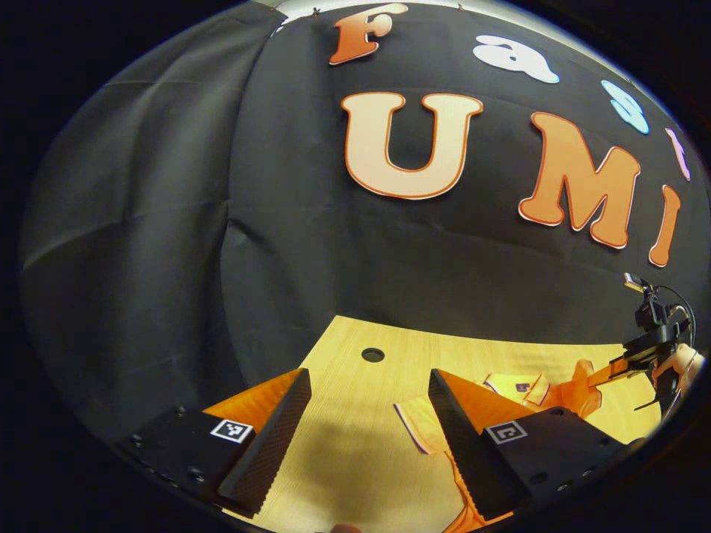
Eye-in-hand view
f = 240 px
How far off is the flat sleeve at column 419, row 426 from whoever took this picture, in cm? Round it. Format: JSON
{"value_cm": 32}

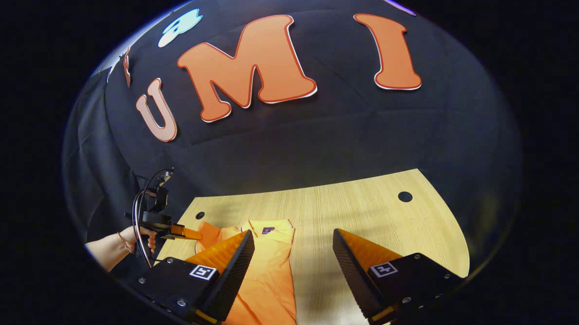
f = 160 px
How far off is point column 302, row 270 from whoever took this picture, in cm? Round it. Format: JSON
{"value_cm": 29}

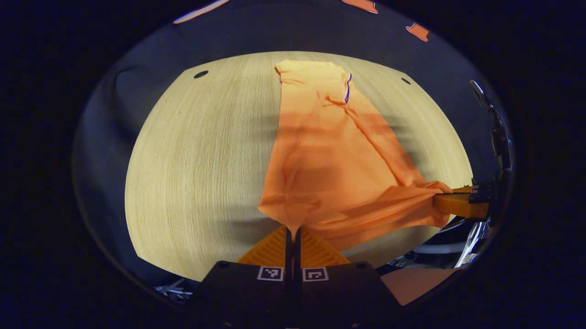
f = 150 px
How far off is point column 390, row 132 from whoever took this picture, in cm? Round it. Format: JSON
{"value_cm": 25}

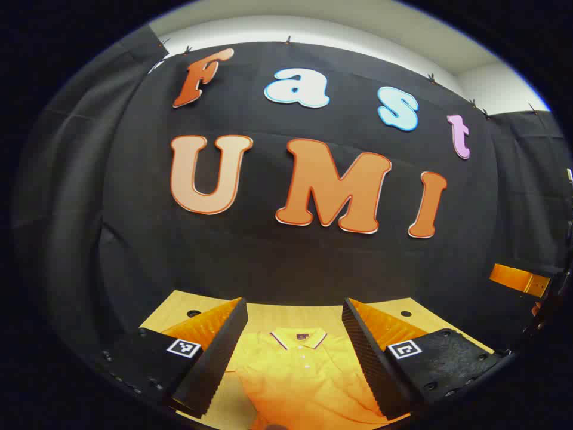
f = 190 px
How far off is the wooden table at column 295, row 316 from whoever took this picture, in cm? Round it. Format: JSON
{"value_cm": 66}

